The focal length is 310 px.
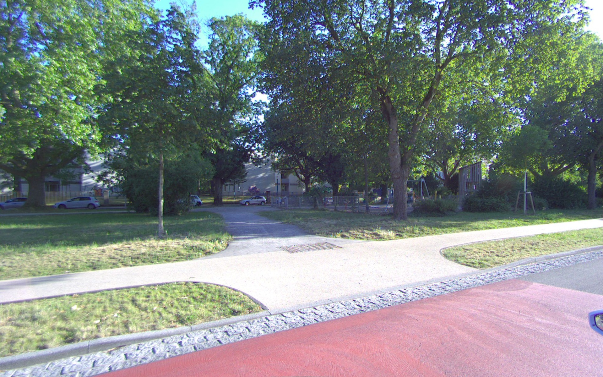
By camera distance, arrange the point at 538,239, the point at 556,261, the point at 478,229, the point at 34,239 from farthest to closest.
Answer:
the point at 478,229 > the point at 538,239 > the point at 34,239 > the point at 556,261

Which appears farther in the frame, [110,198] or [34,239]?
[110,198]

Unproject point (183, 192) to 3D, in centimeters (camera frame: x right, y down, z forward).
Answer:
(-784, 8, 2016)

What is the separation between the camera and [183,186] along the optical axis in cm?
1799

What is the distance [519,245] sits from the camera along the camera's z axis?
895 cm

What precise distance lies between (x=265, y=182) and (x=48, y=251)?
2343 inches

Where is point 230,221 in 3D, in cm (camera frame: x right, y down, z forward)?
(-331, 131, 1397)

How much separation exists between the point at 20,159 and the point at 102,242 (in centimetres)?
2431

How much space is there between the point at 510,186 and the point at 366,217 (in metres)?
12.8

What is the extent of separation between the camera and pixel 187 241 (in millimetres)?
8365

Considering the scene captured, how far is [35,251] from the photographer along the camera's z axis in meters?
7.07

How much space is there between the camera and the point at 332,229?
11.0 meters

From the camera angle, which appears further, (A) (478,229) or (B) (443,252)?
(A) (478,229)

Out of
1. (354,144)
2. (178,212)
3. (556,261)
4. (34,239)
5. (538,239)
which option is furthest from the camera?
(178,212)

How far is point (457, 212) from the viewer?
17539mm

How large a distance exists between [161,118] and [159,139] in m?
1.35

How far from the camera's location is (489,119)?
15.3 metres

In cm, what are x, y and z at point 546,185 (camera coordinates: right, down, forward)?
(1883, -40, 2400)

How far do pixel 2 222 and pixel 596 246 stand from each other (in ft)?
71.8

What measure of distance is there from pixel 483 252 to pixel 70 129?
1952 cm

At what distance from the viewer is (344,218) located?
13.7 metres

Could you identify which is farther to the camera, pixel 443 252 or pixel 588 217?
pixel 588 217

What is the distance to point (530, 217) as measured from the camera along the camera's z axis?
15.9 m
